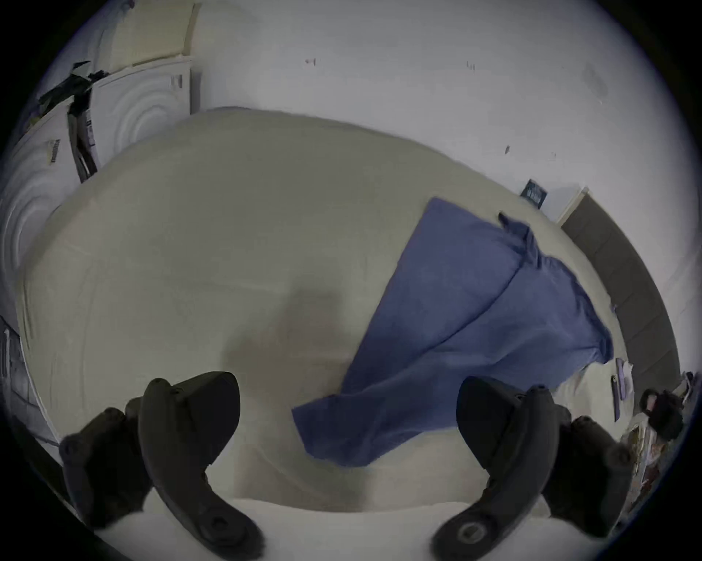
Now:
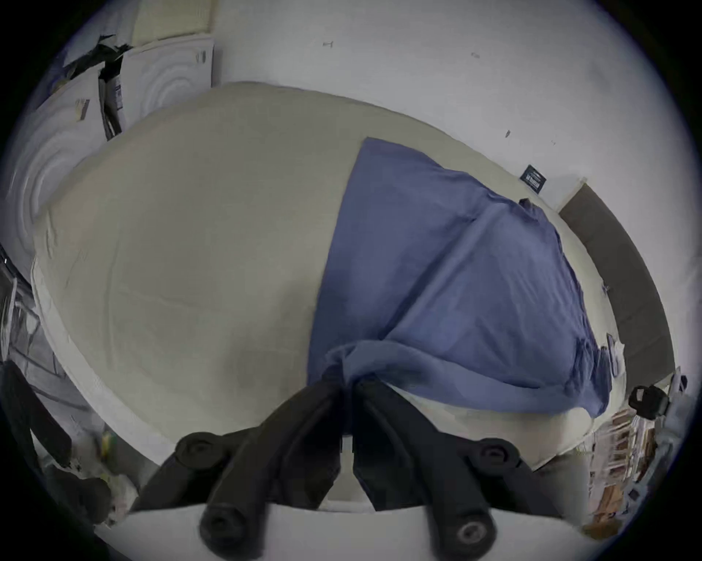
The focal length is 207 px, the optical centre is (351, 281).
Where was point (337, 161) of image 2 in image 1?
[317, 234]
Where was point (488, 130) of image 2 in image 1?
[487, 145]
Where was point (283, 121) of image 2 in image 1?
[253, 164]
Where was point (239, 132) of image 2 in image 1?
[198, 188]
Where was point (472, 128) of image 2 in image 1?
[470, 144]
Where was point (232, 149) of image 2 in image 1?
[185, 222]
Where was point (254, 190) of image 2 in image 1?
[206, 307]
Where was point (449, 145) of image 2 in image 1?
[449, 169]
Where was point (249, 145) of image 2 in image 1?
[205, 215]
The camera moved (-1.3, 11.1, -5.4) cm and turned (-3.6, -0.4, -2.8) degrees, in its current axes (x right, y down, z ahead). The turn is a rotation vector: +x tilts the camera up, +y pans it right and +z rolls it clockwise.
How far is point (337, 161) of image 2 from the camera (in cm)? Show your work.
In image 1: (317, 234)
Lens distortion: too large to triangulate
Estimated depth ≈ 27.6 cm
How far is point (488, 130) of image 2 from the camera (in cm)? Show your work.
In image 1: (487, 145)
Lens distortion: too large to triangulate
Estimated depth ≈ 69.3 cm
